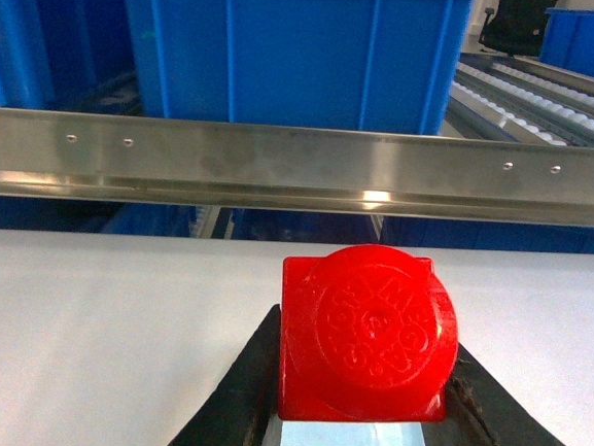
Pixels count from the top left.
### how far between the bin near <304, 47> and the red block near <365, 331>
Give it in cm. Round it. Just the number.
37

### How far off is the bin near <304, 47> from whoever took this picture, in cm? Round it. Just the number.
39

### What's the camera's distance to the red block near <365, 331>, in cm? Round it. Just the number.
7

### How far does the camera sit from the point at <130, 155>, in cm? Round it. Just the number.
44

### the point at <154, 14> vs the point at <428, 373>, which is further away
point at <154, 14>

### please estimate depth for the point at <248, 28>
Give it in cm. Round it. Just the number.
38

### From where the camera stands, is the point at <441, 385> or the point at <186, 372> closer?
point at <441, 385>

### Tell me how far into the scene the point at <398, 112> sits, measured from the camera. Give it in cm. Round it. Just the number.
43

